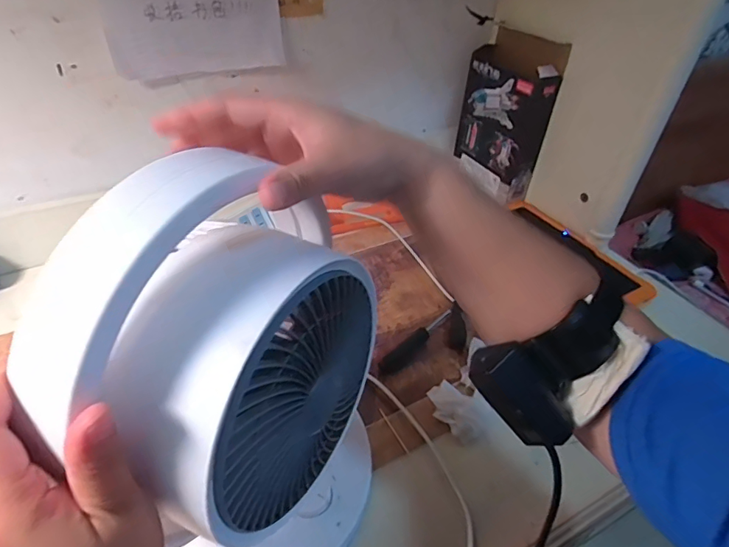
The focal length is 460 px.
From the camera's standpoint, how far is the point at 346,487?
0.386 metres

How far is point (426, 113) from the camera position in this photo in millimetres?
818

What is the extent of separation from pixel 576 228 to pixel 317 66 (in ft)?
1.587

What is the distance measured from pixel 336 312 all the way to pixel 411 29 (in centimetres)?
60.7

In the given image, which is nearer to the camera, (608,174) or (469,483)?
(469,483)

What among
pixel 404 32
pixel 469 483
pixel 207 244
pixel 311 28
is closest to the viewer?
pixel 207 244

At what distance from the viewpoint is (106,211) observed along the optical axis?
0.678ft

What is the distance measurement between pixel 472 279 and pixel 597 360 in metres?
0.091

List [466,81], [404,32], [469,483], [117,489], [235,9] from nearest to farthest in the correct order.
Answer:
[117,489], [469,483], [235,9], [404,32], [466,81]

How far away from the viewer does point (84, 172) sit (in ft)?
2.003

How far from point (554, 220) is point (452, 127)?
250mm

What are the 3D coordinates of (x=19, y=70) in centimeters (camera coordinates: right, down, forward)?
(-38.7, -22.8, 52.0)

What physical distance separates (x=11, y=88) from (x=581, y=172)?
0.755 metres

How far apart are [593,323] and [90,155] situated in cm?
62.1

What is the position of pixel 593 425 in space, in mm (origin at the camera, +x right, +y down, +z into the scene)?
(149, 99, 299)

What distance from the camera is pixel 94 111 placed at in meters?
0.580

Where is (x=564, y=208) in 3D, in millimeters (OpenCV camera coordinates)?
(333, -107, 768)

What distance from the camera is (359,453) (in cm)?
41.0

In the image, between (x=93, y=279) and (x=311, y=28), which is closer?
(x=93, y=279)

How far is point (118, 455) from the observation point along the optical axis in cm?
19.5

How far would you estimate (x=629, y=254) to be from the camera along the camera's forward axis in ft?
4.417

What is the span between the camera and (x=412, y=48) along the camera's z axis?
73.4cm
